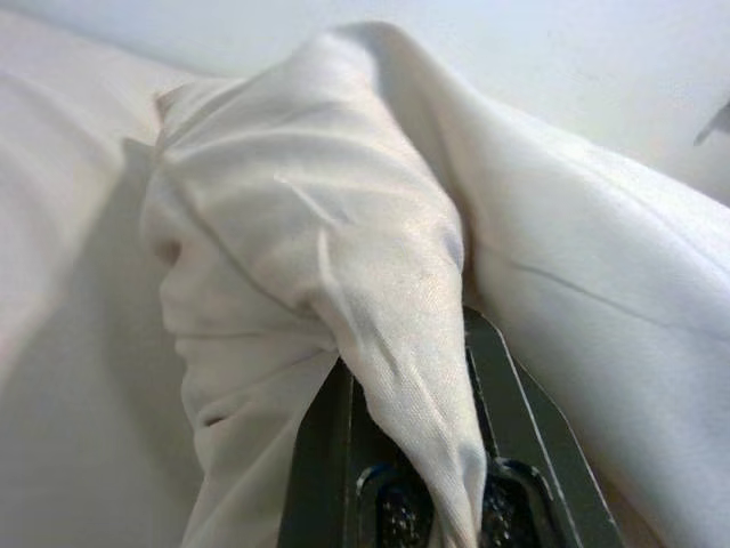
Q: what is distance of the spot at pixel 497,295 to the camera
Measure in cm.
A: Somewhere near 9.3 cm.
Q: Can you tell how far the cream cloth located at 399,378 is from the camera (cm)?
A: Depth: 6.0 cm.
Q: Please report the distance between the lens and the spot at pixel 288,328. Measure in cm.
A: Looks like 9.8 cm.
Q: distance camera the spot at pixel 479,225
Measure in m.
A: Close to 0.104 m.
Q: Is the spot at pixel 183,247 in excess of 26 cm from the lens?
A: Nope
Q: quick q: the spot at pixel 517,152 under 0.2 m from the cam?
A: Yep
